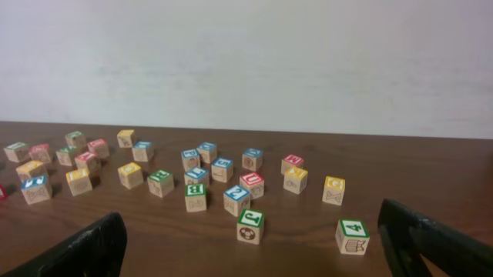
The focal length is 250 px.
<question>If we want the block near (351, 231) and the cube near (236, 195) less likely to touch, which way should the cube near (236, 195) be nudged sideways in the picture, right or left?</question>
<answer>left</answer>
<question>Sorting the cube near (236, 195) and the block near (351, 231) by pixel x in ascending order, which comes first, the cube near (236, 195) or the block near (351, 231)?</question>
<answer>the cube</answer>
